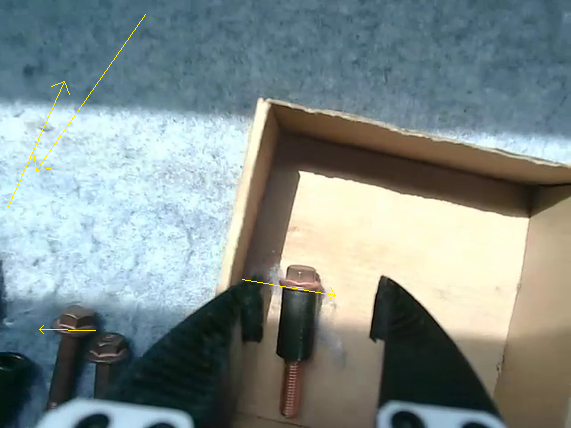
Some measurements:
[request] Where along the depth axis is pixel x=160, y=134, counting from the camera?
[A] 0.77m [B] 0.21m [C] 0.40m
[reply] [B] 0.21m
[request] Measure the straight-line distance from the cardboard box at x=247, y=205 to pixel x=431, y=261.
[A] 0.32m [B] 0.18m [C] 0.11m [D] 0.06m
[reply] [C] 0.11m
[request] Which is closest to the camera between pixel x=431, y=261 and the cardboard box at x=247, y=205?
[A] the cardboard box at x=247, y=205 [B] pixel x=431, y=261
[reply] [A] the cardboard box at x=247, y=205
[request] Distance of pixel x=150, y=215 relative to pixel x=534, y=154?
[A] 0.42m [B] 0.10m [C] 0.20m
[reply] [C] 0.20m
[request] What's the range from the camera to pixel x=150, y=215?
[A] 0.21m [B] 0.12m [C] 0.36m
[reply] [A] 0.21m
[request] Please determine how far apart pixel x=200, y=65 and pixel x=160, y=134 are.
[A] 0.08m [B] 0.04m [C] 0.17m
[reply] [B] 0.04m
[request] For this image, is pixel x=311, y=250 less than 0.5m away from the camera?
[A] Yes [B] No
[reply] [A] Yes
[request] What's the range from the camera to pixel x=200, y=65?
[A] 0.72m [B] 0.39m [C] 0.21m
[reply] [C] 0.21m
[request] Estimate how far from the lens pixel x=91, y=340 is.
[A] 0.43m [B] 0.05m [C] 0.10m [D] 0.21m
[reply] [D] 0.21m
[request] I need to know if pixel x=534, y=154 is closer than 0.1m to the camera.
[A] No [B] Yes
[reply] [A] No
